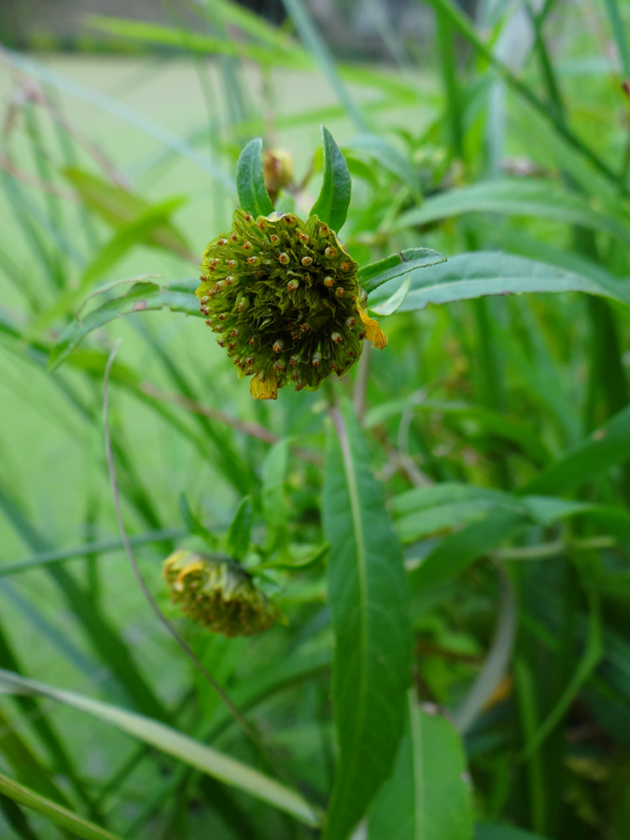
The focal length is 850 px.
What width must the gripper clear to close on the flower disc floret @ (x=285, y=301), in cm? -> 2.2
What width must the gripper clear to close on the light green leaf @ (x=127, y=210), in cm? -> 0.9
Is the light green leaf @ (x=127, y=210) nearer to the camera than the narrow green leaf @ (x=575, y=679), or the other way round? -> narrow green leaf
Estimate the distance from the camera to the flower disc floret @ (x=285, y=301). Measure in cm. -> 9.6
